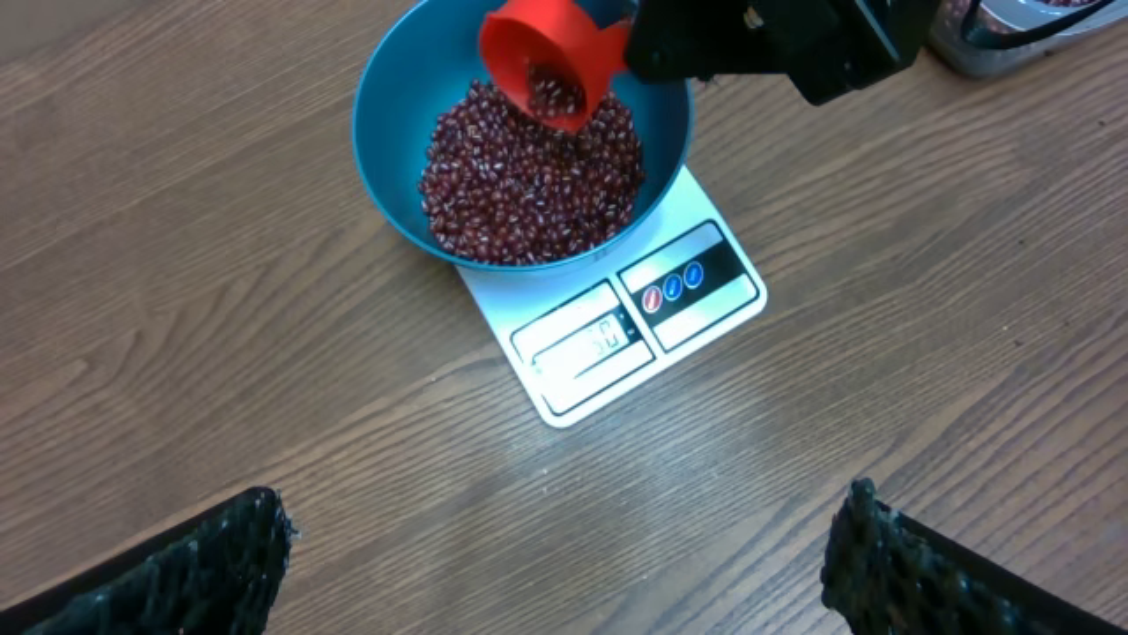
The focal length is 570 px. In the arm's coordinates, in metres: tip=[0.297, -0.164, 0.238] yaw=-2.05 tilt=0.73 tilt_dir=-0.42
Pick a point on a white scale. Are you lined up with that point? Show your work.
White scale: at (596, 323)
Going straight down, the gripper lands at: (584, 493)
Offset right in the image ≈ 0.008 m
Offset up in the image ≈ 0.095 m
Image right, in the arm's axes = (cos(yaw), sin(yaw)) = (cos(-2.05), sin(-2.05)) = (-0.461, -0.887)
Image up, in the arm's axes = (-sin(yaw), cos(yaw)) = (0.887, -0.461)
Move = offset right * image right + offset up * image up = 0.008 * (-0.461, -0.887) + 0.095 * (0.887, -0.461) = (0.081, -0.051) m
New position = tip + move = (0.297, -0.164) + (0.081, -0.051) = (0.378, -0.215) m
Distance to move = sqrt(0.081^2 + (-0.051)^2) = 0.096 m
Lined up (within 0.02 m)? 0.096 >= 0.02, so no
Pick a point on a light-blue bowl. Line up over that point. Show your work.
Light-blue bowl: at (425, 64)
Going straight down, the gripper lands at: (584, 493)
Offset right in the image ≈ -0.087 m
Offset up in the image ≈ 0.229 m
Image right, in the arm's axes = (cos(yaw), sin(yaw)) = (cos(-2.05), sin(-2.05)) = (-0.461, -0.887)
Image up, in the arm's axes = (-sin(yaw), cos(yaw)) = (0.887, -0.461)
Move = offset right * image right + offset up * image up = -0.087 * (-0.461, -0.887) + 0.229 * (0.887, -0.461) = (0.243, -0.028) m
New position = tip + move = (0.297, -0.164) + (0.243, -0.028) = (0.540, -0.192) m
Distance to move = sqrt(0.243^2 + (-0.028)^2) = 0.245 m
Lined up before moving (within 0.02 m)? 0.245 >= 0.02, so no
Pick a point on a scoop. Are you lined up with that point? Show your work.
Scoop: at (538, 32)
Going straight down, the gripper lands at: (584, 493)
Offset right in the image ≈ -0.018 m
Offset up in the image ≈ 0.190 m
Image right, in the arm's axes = (cos(yaw), sin(yaw)) = (cos(-2.05), sin(-2.05)) = (-0.461, -0.887)
Image up, in the arm's axes = (-sin(yaw), cos(yaw)) = (0.887, -0.461)
Move = offset right * image right + offset up * image up = -0.018 * (-0.461, -0.887) + 0.190 * (0.887, -0.461) = (0.177, -0.072) m
New position = tip + move = (0.297, -0.164) + (0.177, -0.072) = (0.474, -0.236) m
Distance to move = sqrt(0.177^2 + (-0.072)^2) = 0.191 m
Lined up (within 0.02 m)? 0.191 >= 0.02, so no
